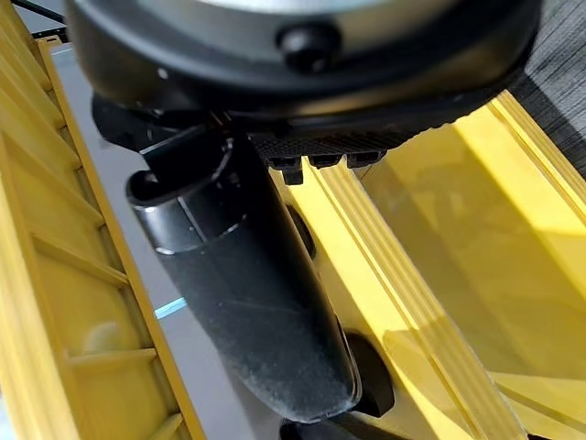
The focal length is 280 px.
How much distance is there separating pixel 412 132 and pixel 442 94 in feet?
0.038

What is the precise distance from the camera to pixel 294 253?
0.070 metres

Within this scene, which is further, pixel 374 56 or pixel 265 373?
pixel 265 373

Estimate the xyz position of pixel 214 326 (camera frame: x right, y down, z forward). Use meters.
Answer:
(-0.020, 0.025, 0.071)

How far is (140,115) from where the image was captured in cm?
5.5

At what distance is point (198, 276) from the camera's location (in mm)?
64

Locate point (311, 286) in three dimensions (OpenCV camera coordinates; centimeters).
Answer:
(0.5, 1.6, 7.5)

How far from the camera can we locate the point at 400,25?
0.156 ft

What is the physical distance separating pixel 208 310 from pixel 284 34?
0.061 metres

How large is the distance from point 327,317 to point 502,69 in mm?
71

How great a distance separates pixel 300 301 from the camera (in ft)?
0.240

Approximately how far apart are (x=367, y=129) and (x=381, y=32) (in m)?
0.020

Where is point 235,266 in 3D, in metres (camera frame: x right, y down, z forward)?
(-0.013, 0.009, 0.064)

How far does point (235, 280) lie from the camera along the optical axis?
66 mm

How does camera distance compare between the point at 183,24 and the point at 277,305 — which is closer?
the point at 183,24

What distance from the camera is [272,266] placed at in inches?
2.61

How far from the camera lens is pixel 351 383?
9.6 cm

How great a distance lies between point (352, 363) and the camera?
101mm

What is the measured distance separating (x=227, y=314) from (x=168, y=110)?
0.048 metres

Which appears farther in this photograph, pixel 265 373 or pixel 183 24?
pixel 265 373

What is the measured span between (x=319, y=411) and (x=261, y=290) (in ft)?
0.184
